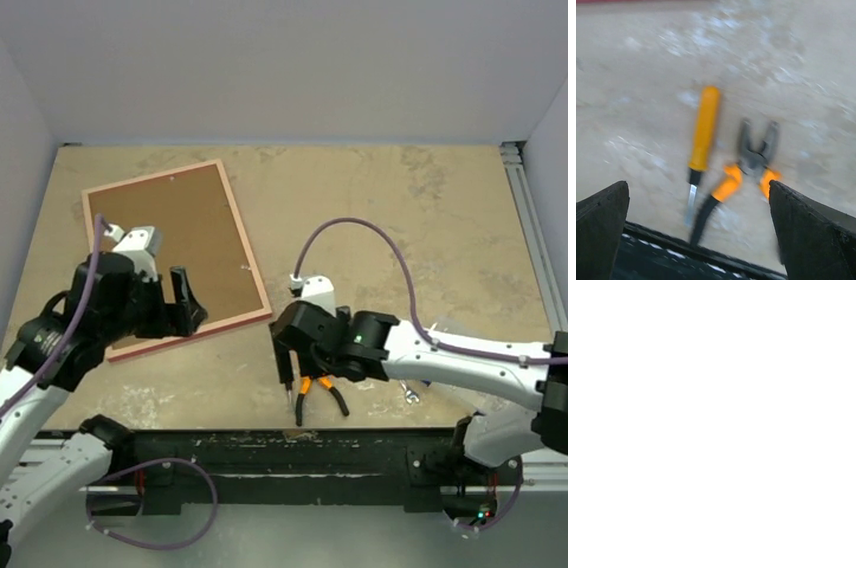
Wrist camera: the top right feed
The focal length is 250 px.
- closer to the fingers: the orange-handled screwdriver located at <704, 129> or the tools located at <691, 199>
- The orange-handled screwdriver.
